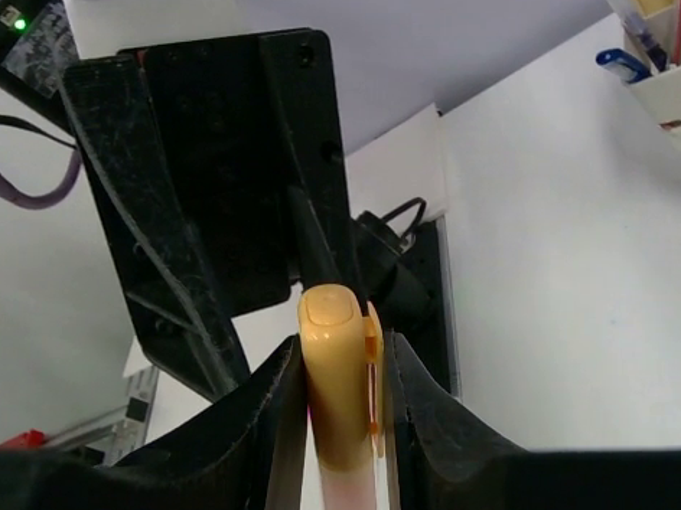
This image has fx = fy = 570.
depth of pixel (x=228, y=108): 8 inches.
pixel (x=94, y=62) depth: 7 inches.
camera-to-pixel (x=88, y=284) distance: 42 inches.
